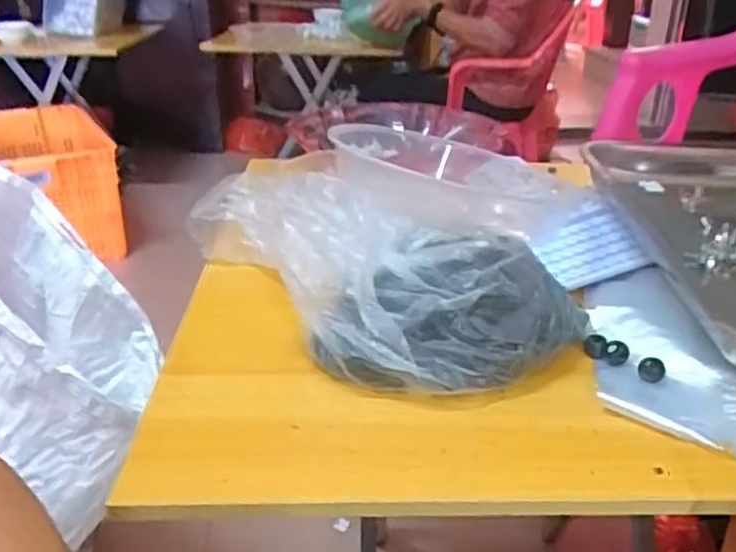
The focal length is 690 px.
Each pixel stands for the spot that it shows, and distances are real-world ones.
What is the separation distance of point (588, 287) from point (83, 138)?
5.773 feet

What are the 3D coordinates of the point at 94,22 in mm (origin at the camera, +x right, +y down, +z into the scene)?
(-767, -711, 1960)

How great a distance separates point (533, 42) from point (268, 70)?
100.3 cm

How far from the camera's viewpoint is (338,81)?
8.518 feet

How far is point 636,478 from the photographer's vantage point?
1.287 feet

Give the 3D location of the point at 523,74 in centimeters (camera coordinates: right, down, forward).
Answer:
(43.3, -56.0, 191.3)

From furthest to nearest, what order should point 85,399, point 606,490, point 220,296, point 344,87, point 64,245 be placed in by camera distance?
point 344,87, point 64,245, point 85,399, point 220,296, point 606,490

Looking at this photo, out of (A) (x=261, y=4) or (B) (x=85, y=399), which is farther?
(A) (x=261, y=4)

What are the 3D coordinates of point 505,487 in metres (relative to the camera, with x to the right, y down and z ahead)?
(0.076, 0.117, 0.382)

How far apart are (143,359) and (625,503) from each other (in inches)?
21.28

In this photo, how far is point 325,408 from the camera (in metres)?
0.446

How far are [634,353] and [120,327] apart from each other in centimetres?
52.6

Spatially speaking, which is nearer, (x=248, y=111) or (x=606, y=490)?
(x=606, y=490)

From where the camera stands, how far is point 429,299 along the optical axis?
46.2 cm

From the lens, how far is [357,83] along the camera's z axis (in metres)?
2.436

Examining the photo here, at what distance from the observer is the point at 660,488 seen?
38.9 centimetres

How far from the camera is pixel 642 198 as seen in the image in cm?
66.6

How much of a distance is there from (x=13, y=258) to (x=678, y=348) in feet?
2.248

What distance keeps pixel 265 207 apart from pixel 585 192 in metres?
0.355

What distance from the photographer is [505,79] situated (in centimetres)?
193.2

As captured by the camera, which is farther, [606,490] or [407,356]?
[407,356]

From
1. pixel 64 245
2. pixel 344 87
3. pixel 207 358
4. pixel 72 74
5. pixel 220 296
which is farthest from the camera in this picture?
pixel 344 87

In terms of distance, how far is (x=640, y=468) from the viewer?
39.8 centimetres
